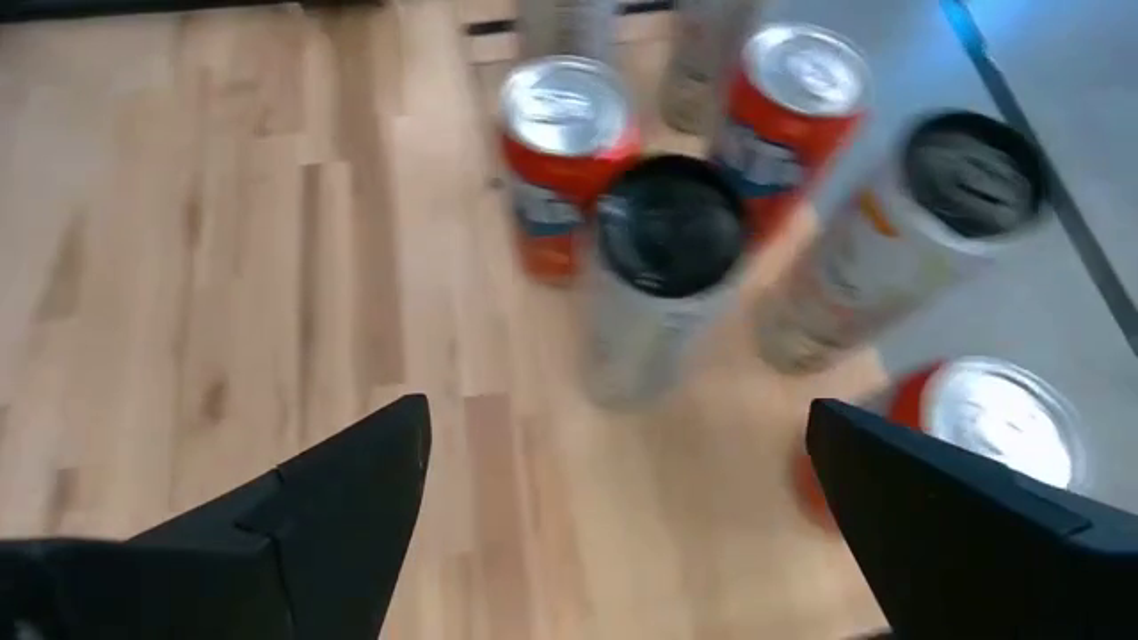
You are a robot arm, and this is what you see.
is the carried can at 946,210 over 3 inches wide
No.
